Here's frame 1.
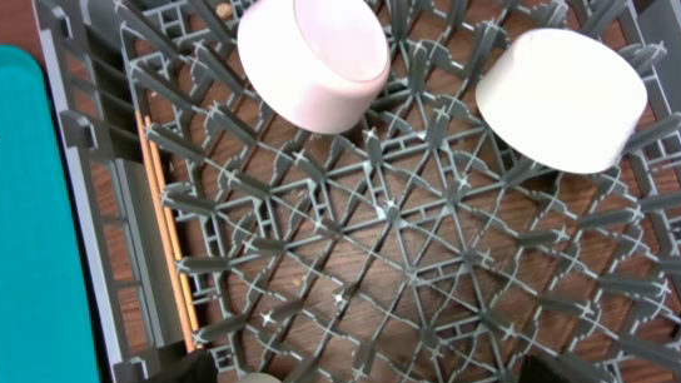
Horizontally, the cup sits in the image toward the right.
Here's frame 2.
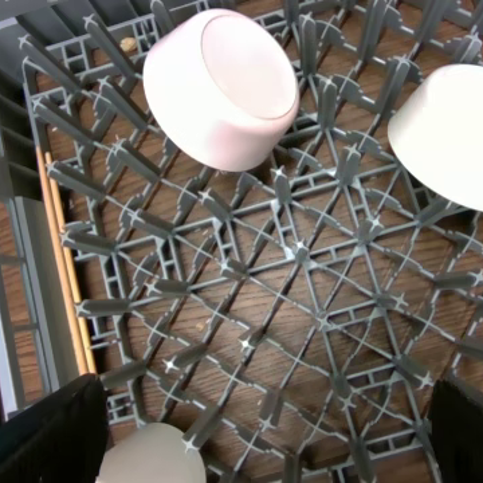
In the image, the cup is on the right.
